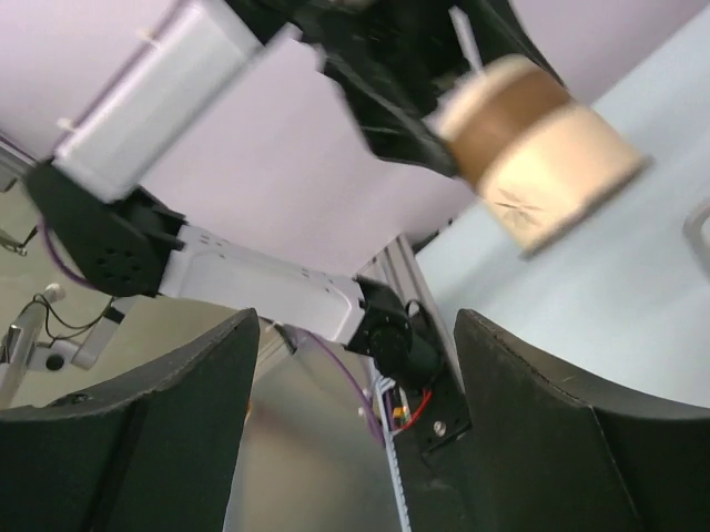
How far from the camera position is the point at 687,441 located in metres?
0.046

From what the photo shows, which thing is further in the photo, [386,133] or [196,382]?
[386,133]

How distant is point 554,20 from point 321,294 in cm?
53.0

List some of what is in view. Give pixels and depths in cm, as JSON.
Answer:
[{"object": "held cup", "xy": [533, 144], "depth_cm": 19.6}]

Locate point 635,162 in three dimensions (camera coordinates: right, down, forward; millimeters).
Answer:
(124, -48, 193)

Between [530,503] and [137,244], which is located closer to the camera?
[530,503]

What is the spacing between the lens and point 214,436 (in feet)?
0.344

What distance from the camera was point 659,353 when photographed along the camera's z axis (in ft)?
1.192

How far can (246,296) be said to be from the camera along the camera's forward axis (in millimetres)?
415

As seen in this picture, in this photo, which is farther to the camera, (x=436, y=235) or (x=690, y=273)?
(x=436, y=235)

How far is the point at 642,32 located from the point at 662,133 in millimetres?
253

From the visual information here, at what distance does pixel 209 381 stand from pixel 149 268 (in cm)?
30.5

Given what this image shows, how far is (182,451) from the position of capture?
8.7 cm

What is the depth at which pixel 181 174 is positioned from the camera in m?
0.685

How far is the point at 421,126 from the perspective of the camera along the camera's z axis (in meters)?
0.233

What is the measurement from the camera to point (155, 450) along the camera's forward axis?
0.076m

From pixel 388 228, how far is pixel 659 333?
471mm

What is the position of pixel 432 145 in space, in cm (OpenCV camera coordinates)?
(3.8, -6.6, 23.0)
